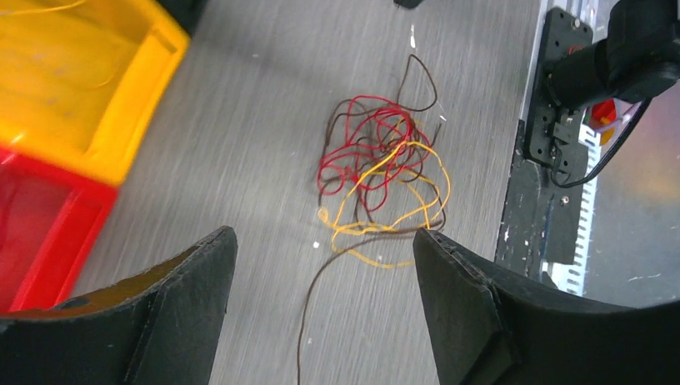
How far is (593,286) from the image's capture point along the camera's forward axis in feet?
1.371

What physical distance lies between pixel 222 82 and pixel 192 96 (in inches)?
1.07

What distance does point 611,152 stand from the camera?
40.0 cm

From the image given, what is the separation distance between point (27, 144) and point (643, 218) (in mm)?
622

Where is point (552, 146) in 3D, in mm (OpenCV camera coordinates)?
(243, -53, 411)

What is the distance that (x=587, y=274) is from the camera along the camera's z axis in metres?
0.417

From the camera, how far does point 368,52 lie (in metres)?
0.353

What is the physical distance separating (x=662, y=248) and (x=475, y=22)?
15.00 inches

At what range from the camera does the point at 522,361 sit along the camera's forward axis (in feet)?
0.225

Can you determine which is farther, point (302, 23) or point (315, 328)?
point (302, 23)

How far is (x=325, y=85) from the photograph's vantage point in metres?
0.334

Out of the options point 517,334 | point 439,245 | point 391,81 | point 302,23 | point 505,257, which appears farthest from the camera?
point 505,257

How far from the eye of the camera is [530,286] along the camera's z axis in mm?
87

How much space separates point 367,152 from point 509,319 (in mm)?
275

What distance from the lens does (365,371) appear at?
319mm

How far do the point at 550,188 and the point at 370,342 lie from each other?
270mm

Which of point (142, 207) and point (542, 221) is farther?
point (542, 221)

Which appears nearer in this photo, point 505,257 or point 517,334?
point 517,334

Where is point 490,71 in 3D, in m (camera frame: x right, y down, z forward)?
(0.169, -0.136, 0.403)

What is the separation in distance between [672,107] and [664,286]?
250mm

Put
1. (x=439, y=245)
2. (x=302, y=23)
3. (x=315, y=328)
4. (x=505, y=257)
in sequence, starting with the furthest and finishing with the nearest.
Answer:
1. (x=505, y=257)
2. (x=302, y=23)
3. (x=315, y=328)
4. (x=439, y=245)

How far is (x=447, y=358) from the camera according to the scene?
111 millimetres

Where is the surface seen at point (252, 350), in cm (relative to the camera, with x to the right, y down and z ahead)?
(-7.0, 12.7, 28.9)
